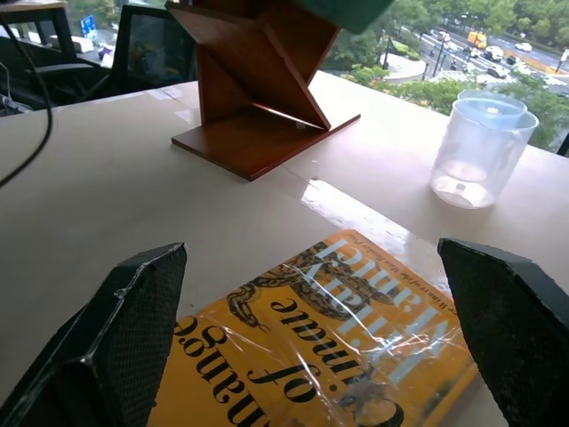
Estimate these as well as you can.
Operator: How far is the surface at [31, 382] from me, looking through this camera? Use mm. A rough figure will do. Format: JSON
Robot: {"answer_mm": 55}
Operator: I want to know how far the surface at [402, 126] is from the camera. Use mm. A rough figure will do. Format: JSON
Robot: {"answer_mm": 553}
Operator: How far does the surface at [224, 338] lie from the point of view of this shot? Use mm. A rough figure will do. Format: JSON
Robot: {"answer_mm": 235}
Operator: Tell me the distance from the viewpoint to the surface at [231, 110]. Use mm. A rough figure will do. Format: JSON
Robot: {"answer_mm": 528}
Operator: Is the surface at [139, 397] in front of the surface at [349, 205], as seen from the camera? Format: JSON
Robot: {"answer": true}
Operator: What is the direct line distance between the surface at [402, 126] and the surface at [31, 382]? Use mm. A rough figure will do. Format: JSON
Robot: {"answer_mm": 574}
